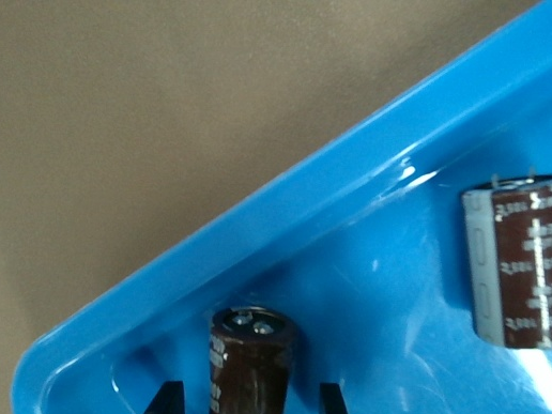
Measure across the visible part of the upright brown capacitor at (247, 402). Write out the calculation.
Real size ≈ 2.4 cm
Edge pixels: (211, 399), (283, 406)
Size in pixels = sqrt((283 - 211)^2 + (406 - 399)^2) = 72 px
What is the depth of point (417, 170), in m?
0.13
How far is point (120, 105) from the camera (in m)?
0.15
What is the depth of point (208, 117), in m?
0.14
